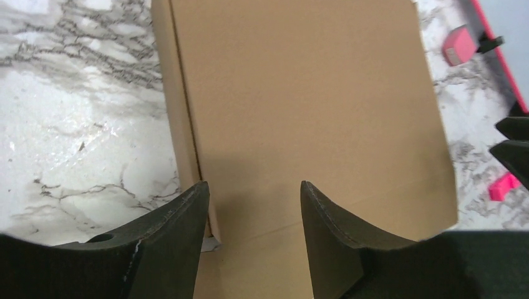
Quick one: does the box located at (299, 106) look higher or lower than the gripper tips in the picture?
higher
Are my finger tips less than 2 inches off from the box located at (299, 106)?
no
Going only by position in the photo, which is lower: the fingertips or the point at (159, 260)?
the point at (159, 260)
